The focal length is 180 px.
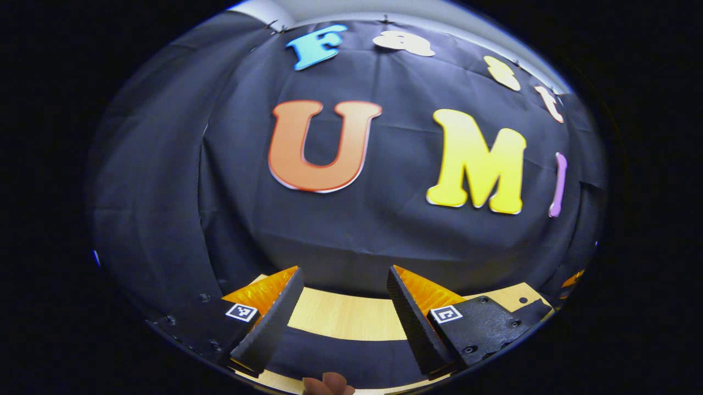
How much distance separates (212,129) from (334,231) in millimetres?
600

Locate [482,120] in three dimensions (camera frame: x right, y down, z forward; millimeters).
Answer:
(407, -280, 373)

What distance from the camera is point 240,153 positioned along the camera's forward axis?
0.450 m

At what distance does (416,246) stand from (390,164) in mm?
254

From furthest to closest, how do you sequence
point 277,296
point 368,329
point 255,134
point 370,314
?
point 255,134 → point 370,314 → point 368,329 → point 277,296

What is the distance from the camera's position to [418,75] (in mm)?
388

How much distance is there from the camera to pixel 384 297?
46.9 cm

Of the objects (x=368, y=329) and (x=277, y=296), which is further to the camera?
(x=368, y=329)

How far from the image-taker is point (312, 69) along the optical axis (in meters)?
0.427

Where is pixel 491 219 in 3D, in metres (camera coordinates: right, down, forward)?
(0.423, 0.062, 0.402)

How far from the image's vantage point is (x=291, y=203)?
45.2 cm

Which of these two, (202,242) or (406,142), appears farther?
(202,242)

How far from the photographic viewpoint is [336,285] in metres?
0.475

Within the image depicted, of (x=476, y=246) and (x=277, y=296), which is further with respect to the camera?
(x=476, y=246)

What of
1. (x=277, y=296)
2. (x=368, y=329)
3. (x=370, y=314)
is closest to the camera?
(x=277, y=296)

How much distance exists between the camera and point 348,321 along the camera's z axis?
0.360 meters

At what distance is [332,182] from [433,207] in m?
0.268

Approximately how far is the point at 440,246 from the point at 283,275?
17.16 inches

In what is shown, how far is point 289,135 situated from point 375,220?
353mm

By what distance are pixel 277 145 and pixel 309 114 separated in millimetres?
136

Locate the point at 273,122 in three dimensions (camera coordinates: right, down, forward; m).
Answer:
(-0.233, -0.271, 0.445)

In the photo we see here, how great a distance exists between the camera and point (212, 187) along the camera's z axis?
472mm

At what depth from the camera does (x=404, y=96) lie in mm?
402
